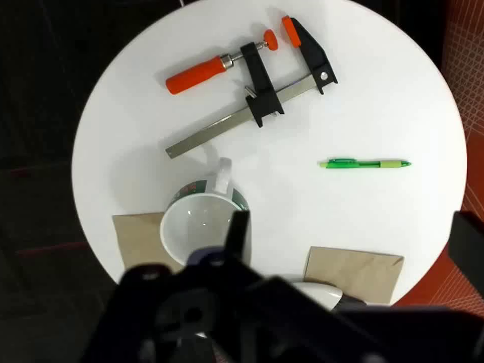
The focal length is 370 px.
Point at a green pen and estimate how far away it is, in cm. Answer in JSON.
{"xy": [336, 163], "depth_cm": 55.1}
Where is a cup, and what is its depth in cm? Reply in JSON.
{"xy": [203, 204], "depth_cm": 56.1}
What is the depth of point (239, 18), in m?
0.465
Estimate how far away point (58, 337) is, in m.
1.767
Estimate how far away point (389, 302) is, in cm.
67.2
